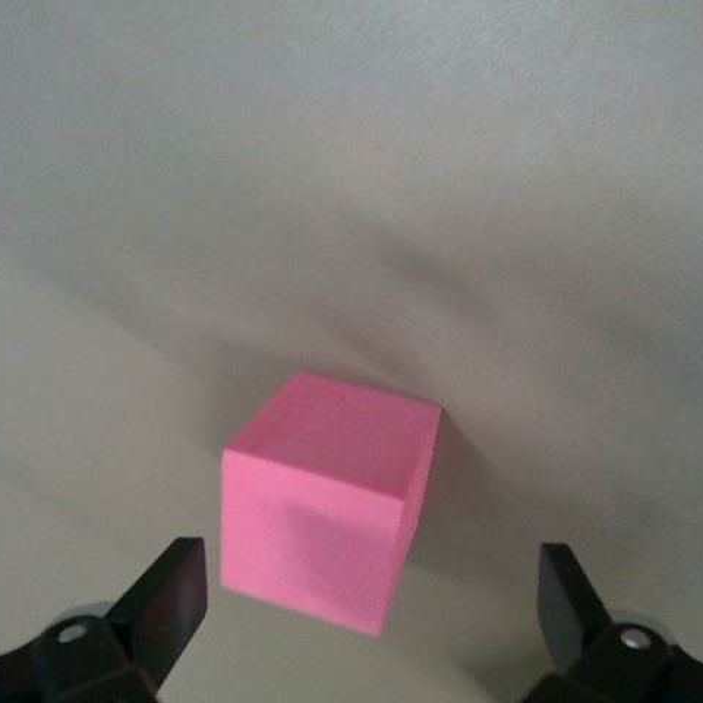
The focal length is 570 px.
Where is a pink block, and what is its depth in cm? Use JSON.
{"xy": [324, 475], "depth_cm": 17.4}
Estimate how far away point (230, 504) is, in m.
0.18
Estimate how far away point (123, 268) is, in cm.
22.8
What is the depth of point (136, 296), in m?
0.23
